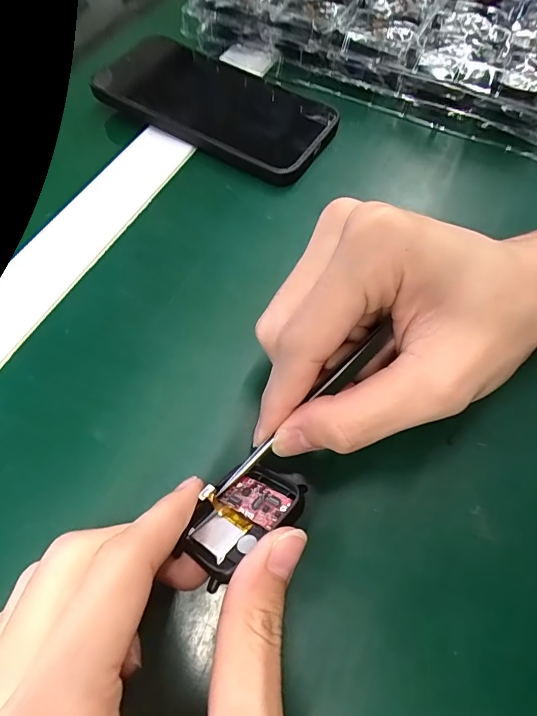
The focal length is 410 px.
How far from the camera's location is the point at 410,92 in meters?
0.285

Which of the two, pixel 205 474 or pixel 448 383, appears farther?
pixel 205 474

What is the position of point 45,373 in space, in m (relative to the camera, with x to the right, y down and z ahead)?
(-0.106, 0.007, 0.194)

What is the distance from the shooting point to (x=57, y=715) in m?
0.085

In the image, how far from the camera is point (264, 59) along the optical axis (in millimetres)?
316

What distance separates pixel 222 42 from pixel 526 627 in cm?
40.5

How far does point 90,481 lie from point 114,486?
0.011 meters

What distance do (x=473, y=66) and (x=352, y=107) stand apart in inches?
3.29

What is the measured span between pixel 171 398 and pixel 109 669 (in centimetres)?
11.0

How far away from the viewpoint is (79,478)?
0.565 feet

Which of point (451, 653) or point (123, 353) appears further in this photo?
point (123, 353)

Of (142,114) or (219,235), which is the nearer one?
(219,235)

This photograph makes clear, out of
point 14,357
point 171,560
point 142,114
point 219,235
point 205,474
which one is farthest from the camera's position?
point 142,114

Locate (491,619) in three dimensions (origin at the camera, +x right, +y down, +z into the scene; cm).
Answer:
(8.6, 10.1, 15.7)

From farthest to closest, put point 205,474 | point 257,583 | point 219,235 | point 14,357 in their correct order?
point 219,235 > point 14,357 > point 205,474 > point 257,583

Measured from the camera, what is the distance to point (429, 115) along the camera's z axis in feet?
0.943

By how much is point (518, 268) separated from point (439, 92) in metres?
0.189

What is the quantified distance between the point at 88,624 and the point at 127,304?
0.487 feet

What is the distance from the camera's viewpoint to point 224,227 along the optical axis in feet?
0.792

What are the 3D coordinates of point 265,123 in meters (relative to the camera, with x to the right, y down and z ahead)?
(-0.002, -0.155, 0.269)

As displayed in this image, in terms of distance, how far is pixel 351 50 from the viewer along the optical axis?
0.281 meters

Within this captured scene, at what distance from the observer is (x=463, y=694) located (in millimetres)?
146

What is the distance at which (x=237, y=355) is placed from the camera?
20.2 centimetres
